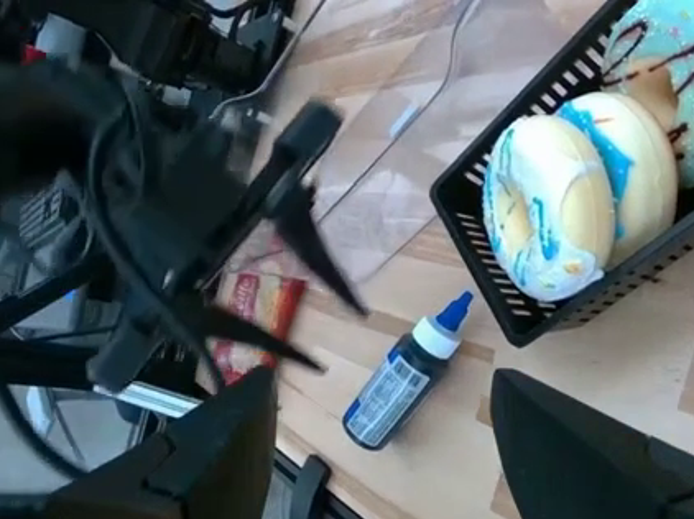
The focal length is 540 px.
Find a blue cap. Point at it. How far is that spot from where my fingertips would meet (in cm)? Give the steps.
Where the fingertips would meet: pixel (388, 389), depth ≈ 10.9 cm
Blue cap: pixel (454, 312), depth ≈ 33.0 cm
Forward = object depth - fingertip depth = 33.0 - 10.9 = 22.1 cm
Right of the fingertips ≈ 6.2 cm
Down from the fingertips ≈ -1.0 cm
Distance = sqrt(forward^2 + right^2 + down^2) = sqrt(22.1^2 + 6.2^2 + (-1.0)^2) = 23.0 cm
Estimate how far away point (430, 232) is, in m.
0.383
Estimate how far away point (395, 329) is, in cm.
39.1
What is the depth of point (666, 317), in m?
0.254
